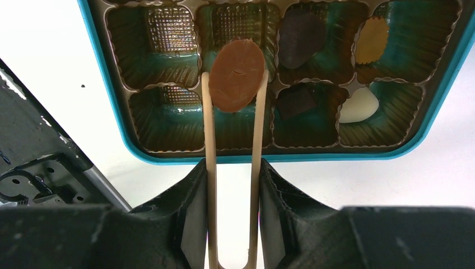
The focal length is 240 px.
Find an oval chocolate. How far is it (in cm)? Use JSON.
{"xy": [236, 75], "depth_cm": 11.1}
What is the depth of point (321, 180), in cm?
24.2
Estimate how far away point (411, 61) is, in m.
0.14
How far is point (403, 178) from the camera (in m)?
0.24
